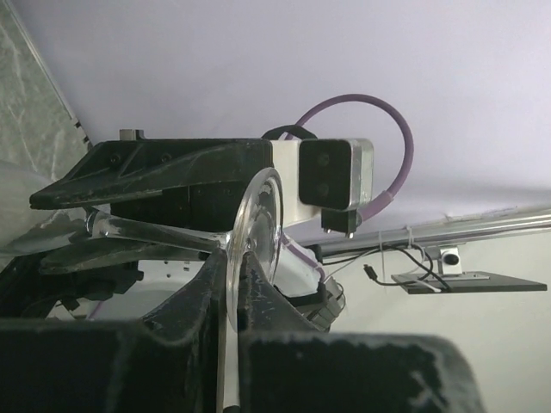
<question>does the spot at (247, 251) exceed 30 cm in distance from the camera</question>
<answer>no</answer>
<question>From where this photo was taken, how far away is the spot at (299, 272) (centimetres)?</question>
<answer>The camera is 48.8 cm from the spot at (299, 272).</answer>
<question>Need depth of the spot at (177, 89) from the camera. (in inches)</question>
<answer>Estimated at 24.9 in.</answer>
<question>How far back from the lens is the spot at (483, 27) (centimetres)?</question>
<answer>It's 56.5 cm away.</answer>
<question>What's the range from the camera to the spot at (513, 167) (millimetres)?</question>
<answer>It's roughly 693 mm from the lens.</answer>
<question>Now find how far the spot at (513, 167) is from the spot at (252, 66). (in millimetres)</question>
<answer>Best guess: 500 mm.</answer>
